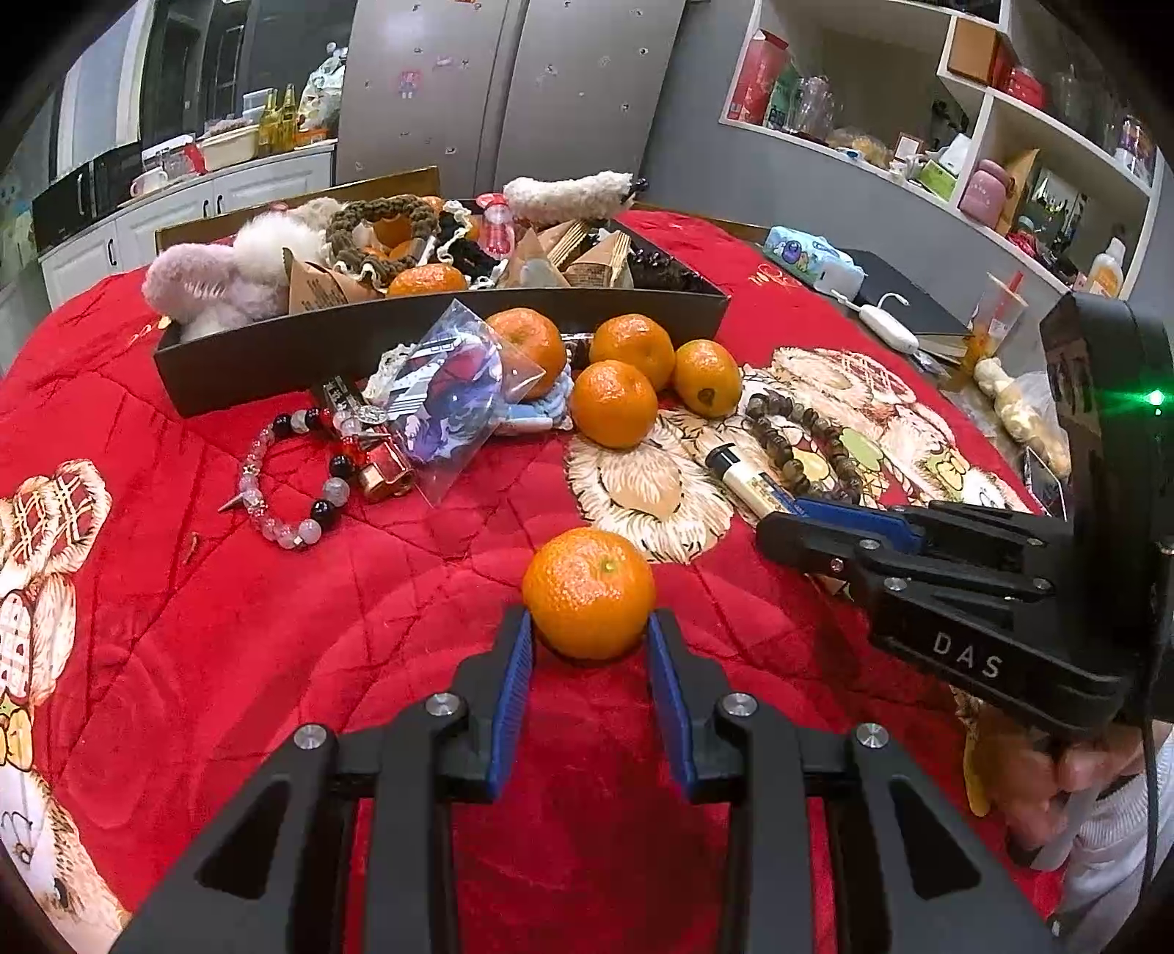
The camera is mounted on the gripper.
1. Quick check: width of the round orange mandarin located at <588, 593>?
~3.6 cm
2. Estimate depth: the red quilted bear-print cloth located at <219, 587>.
~10.9 cm
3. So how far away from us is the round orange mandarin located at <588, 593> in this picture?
~11.4 cm
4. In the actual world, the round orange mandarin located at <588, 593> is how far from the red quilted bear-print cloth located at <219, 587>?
~12.1 cm
